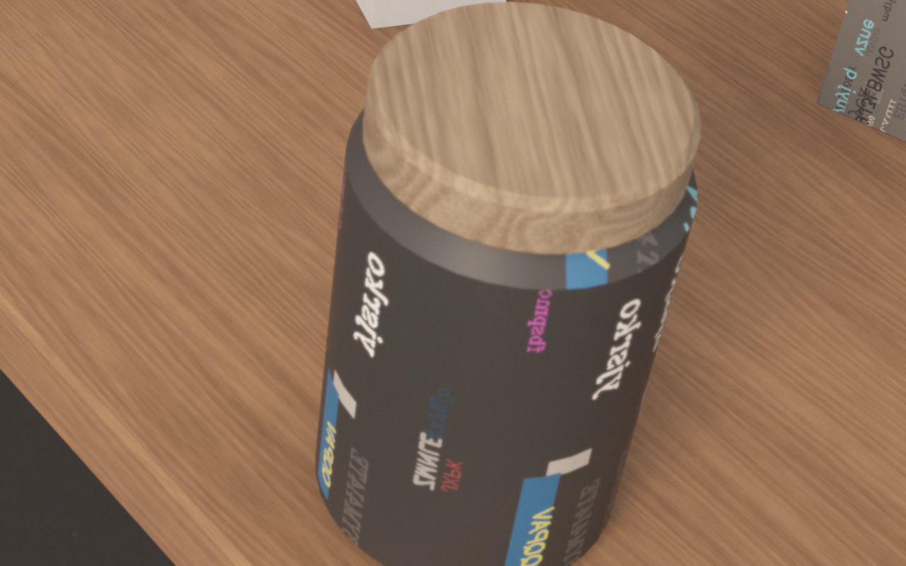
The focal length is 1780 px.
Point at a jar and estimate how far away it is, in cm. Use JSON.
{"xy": [500, 284], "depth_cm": 35.8}
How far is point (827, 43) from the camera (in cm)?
62.5
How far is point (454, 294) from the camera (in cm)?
36.3
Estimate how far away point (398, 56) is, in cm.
37.6
